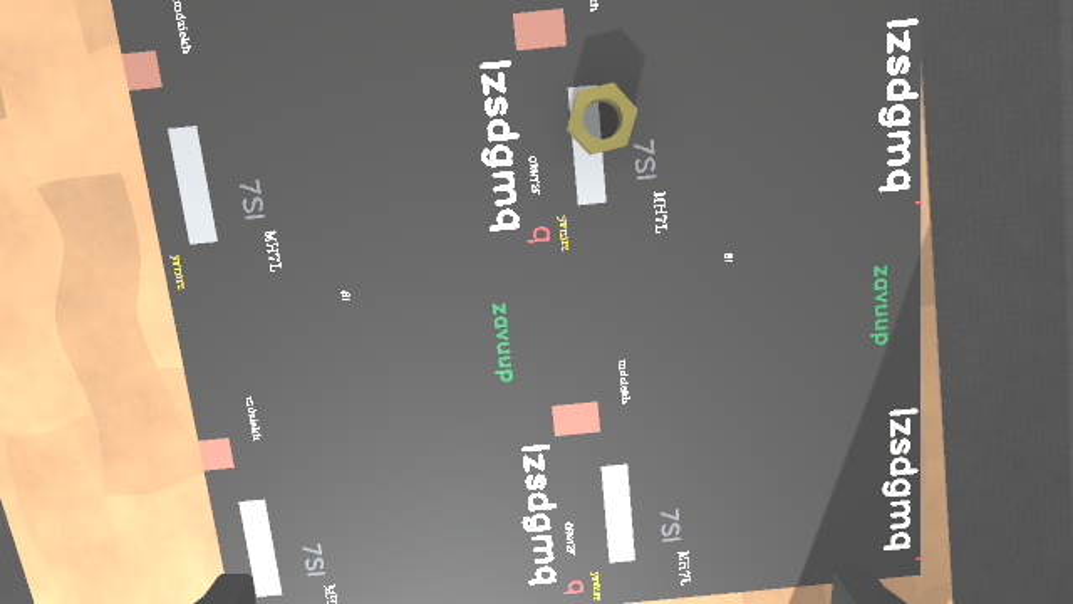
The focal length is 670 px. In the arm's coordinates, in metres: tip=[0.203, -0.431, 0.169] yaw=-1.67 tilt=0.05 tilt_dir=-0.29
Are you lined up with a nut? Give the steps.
Nut: at (616, 103)
Going straight down, the gripper lands at: (534, 313)
Error right in the picture ≈ 0.043 m
Error up in the picture ≈ 0.112 m
Picture right, in the arm's axes = (cos(yaw), sin(yaw)) = (cos(-1.67), sin(-1.67)) = (-0.099, -0.995)
Picture up, in the arm's axes = (-sin(yaw), cos(yaw)) = (0.995, -0.099)
Move = error right × picture right + error up × picture up = 0.043 × (-0.099, -0.995) + 0.112 × (0.995, -0.099) = (0.107, -0.054) m
Goal = tip + move = (0.203, -0.431) + (0.107, -0.054) = (0.310, -0.485) m
Distance to move = √(0.107² + (-0.054)²) = 0.120 m
Lined up (within 0.02 m)? 0.120 ≥ 0.02, so no
